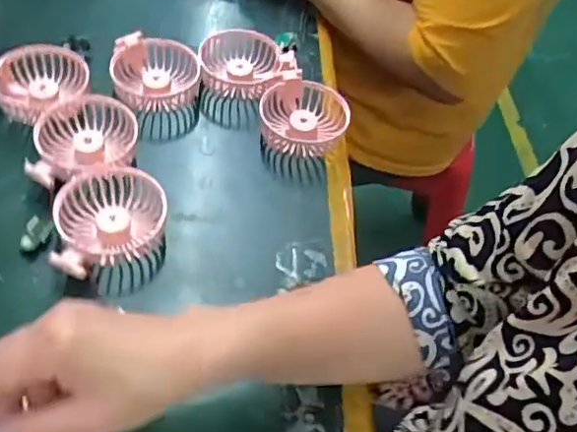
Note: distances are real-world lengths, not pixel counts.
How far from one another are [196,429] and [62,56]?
1.321 feet

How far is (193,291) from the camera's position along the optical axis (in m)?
0.490

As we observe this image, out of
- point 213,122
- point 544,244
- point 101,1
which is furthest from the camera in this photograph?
point 101,1

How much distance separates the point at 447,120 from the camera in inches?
33.39

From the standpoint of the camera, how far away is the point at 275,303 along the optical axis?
401 mm

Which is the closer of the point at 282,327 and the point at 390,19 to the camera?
the point at 282,327

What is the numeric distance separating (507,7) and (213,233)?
362 mm

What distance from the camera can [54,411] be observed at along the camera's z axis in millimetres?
337

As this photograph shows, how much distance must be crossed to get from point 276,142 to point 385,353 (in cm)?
25.7

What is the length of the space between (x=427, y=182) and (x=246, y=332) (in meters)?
0.670

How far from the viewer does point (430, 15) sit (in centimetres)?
61.6

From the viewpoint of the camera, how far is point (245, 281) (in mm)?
509

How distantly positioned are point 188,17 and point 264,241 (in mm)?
408

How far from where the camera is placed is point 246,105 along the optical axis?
0.636m

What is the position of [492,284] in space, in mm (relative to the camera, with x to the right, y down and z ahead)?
(124, 42, 375)

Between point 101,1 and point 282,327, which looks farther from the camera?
point 101,1

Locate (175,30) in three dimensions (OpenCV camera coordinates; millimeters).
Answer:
(-156, -258, 835)

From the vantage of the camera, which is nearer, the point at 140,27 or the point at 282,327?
the point at 282,327

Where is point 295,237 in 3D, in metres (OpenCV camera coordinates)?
(0.006, 0.019, 0.542)

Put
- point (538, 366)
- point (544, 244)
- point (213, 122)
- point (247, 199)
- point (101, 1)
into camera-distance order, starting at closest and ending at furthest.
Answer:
point (538, 366) < point (544, 244) < point (247, 199) < point (213, 122) < point (101, 1)

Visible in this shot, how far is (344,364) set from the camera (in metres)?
0.410

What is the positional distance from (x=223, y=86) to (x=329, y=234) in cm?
20.3

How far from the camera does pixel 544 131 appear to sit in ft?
5.521
